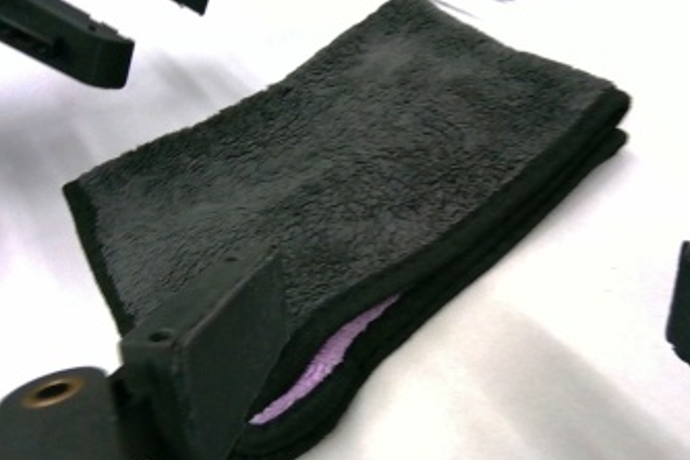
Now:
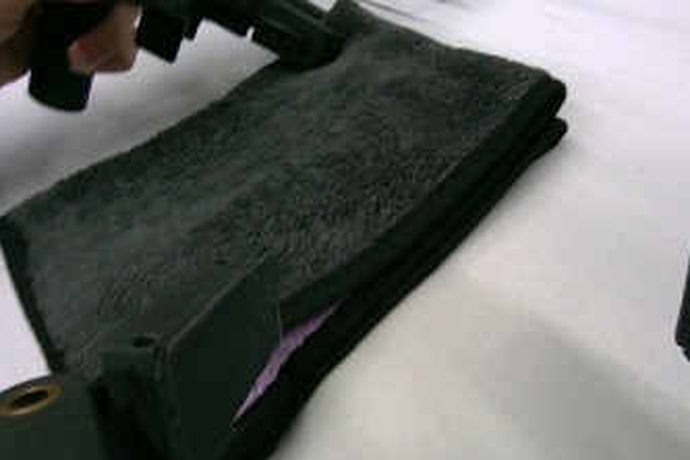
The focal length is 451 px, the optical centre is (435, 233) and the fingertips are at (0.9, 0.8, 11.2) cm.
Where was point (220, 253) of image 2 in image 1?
[289, 235]
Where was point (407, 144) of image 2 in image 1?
[471, 143]
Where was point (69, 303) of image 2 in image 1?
[139, 270]
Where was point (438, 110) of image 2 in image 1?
[501, 113]
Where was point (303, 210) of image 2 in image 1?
[371, 200]
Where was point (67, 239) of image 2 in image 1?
[133, 209]
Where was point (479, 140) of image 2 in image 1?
[544, 146]
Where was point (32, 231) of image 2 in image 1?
[100, 198]
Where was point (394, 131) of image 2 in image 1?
[458, 130]
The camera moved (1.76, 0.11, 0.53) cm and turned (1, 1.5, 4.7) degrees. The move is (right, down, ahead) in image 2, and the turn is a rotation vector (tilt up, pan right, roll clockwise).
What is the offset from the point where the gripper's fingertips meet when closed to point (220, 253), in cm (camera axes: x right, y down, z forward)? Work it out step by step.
Match in image 1: (289, 235)
Lens distortion: small
Without the rotation = (289, 235) rotated by (-1, -1.5, -4.7) degrees = (277, 255)
Parallax in x = 277 − 220 = 57 px
Pixels from centre = 277 − 435 = -158 px
Depth = (focal length × move right − pixels from centre × move ahead) / parallax = (451 × 1.76 − (-158) × 0.53) / 57 = (793.76 − (-83.74)) / 57 = 877.5 / 57 = 15.4 cm
Right of the camera = (x − centre x) × depth / focal length = (220 − 435) × 15.4 / 451 = -7.3 cm
Down from the camera = (y − centre y) × depth / focal length = (253 − 233) × 15.4 / 451 = 0.7 cm
Offset = (right, down, depth) − fingertips = (-7.3, 0.7, 15.4) − (0.9, 0.8, 11.2) = (-8.2, -0.1, 4.2) cm
Between the fingers? no
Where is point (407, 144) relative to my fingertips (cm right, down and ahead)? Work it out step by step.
Match in image 1: (471, 143)
Lens distortion: small
Without the rotation = (471, 143) rotated by (-1, -1.5, -4.7) degrees = (452, 149)
Parallax in x = 452 − 407 = 45 px
Pixels from centre = 452 − 435 = 17 px
Depth = (focal length × move right − pixels from centre × move ahead) / parallax = (451 × 1.76 − 17 × 0.53) / 45 = (793.76 − 9.01) / 45 = 784.75 / 45 = 17.4 cm
Right of the camera = (x − centre x) × depth / focal length = (407 − 435) × 17.4 / 451 = -1.1 cm
Down from the camera = (y − centre y) × depth / focal length = (144 − 233) × 17.4 / 451 = -3.4 cm
Offset = (right, down, depth) − fingertips = (-1.1, -3.4, 17.4) − (0.9, 0.8, 11.2) = (-2.0, -4.2, 6.2) cm
Between the fingers? no
